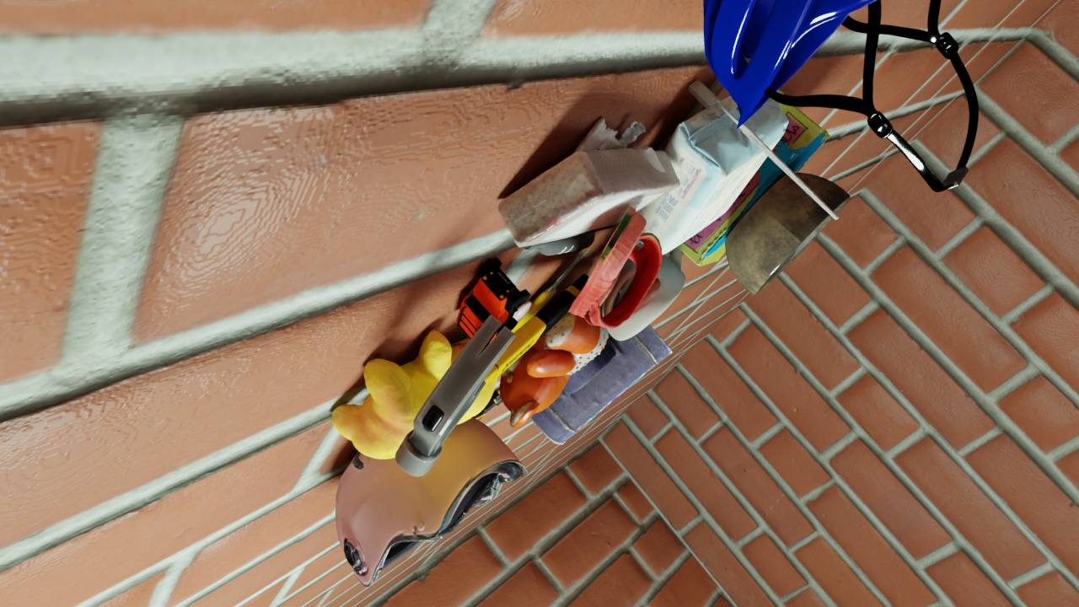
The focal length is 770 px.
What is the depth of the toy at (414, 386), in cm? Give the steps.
Opposite edges: (353, 446), (500, 373)
Physical size across the line of sight ~ 16.9 cm
Size in the image = sqrt((500 - 353)**2 + (446 - 373)**2) = 164 px
Depth = focal length * physical size / size in the image = 770 * 16.9 / 164 = 79.3 cm
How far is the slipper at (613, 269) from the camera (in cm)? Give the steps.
Opposite edges: (645, 219), (584, 320)
Physical size across the line of sight ~ 11.6 cm
Size in the image = sqrt((645 - 584)**2 + (320 - 219)**2) = 118 px
Depth = focal length * physical size / size in the image = 770 * 11.6 / 118 = 75.7 cm
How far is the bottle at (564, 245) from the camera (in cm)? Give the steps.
Opposite edges: (525, 250), (594, 233)
Physical size across the line of sight ~ 6.9 cm
Size in the image = sqrt((594 - 525)**2 + (250 - 233)**2) = 71 px
Depth = focal length * physical size / size in the image = 770 * 6.9 / 71 = 74.8 cm
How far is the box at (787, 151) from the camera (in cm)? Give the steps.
Opposite edges: (807, 116), (701, 266)
Physical size across the line of sight ~ 23.2 cm
Size in the image = sqrt((807 - 701)**2 + (266 - 116)**2) = 184 px
Depth = focal length * physical size / size in the image = 770 * 23.2 / 184 = 97.1 cm
